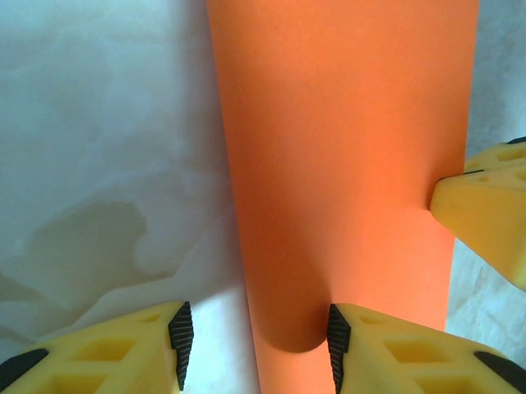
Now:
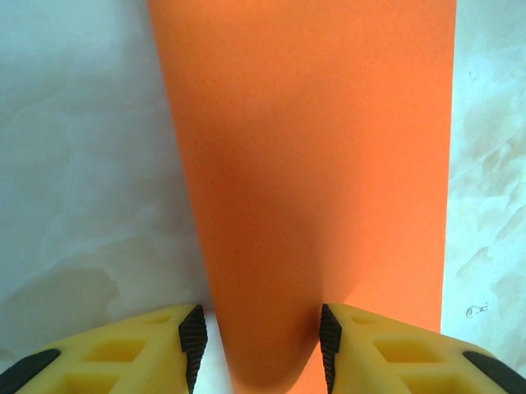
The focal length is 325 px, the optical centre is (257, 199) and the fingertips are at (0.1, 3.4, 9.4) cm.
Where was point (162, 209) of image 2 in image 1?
[194, 144]
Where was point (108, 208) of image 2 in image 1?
[143, 140]
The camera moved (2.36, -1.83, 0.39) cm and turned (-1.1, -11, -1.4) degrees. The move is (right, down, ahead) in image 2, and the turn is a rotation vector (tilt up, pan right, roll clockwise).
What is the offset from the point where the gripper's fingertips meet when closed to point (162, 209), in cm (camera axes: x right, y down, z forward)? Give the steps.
In image 1: (194, 144)
Lens distortion: small
Corrected for the turn = (194, 144) rotated by (1.1, 11, 1.4) degrees = (258, 138)
Shift in x = 258 − 162 = 96 px
Pixels from centre = 258 − 257 = 1 px
Depth = (focal length × move right − pixels from centre × move ahead) / shift = (325 × 2.36 − 1 × 0.39) / 96 = (767 − 0.39) / 96 = 766.61 / 96 = 8.0 cm
Right of the camera = (x − centre x) × depth / focal length = (162 − 257) × 8.0 / 325 = -2.3 cm
Down from the camera = (y − centre y) × depth / focal length = (209 − 199) × 8.0 / 325 = 0.2 cm
Offset = (right, down, depth) − fingertips = (-2.3, 0.2, 8.0) − (0.1, 3.4, 9.4) = (-2.4, -3.2, -1.4) cm
Between the fingers? no
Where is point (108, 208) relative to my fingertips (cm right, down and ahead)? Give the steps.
In image 1: (143, 140)
Lens distortion: small
Corrected for the turn = (143, 140) rotated by (1.1, 11, 1.4) degrees = (211, 134)
Shift in x = 211 − 108 = 103 px
Pixels from centre = 211 − 257 = -46 px
Depth = (focal length × move right − pixels from centre × move ahead) / shift = (325 × 2.36 − (-46) × 0.39) / 103 = (767 − (-17.94)) / 103 = 784.94 / 103 = 7.6 cm
Right of the camera = (x − centre x) × depth / focal length = (108 − 257) × 7.6 / 325 = -3.5 cm
Down from the camera = (y − centre y) × depth / focal length = (208 − 199) × 7.6 / 325 = 0.2 cm
Offset = (right, down, depth) − fingertips = (-3.5, 0.2, 7.6) − (0.1, 3.4, 9.4) = (-3.6, -3.2, -1.8) cm
Between the fingers? no
